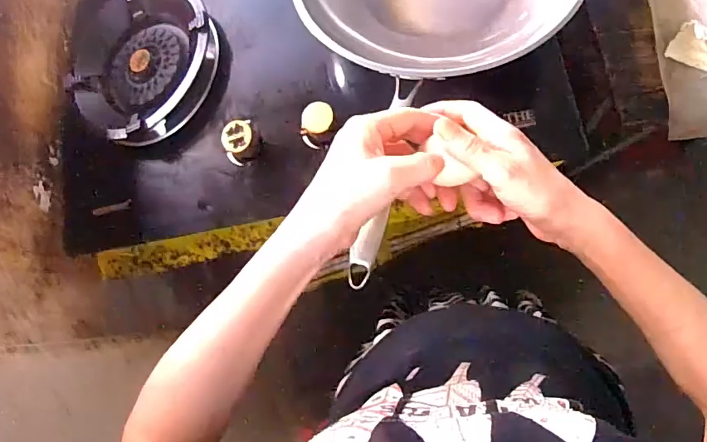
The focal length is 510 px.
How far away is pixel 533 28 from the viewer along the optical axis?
1.556 feet

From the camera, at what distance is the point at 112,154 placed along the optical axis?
0.654 metres

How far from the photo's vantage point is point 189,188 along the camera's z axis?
663 millimetres

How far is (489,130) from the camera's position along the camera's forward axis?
357 mm

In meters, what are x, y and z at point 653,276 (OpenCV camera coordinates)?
(0.212, 0.044, 0.319)

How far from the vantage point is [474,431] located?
240 millimetres

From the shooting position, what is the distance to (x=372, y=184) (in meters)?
0.320

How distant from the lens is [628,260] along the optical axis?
325 mm

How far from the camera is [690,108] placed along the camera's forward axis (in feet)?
1.731

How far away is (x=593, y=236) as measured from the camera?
32.7 cm
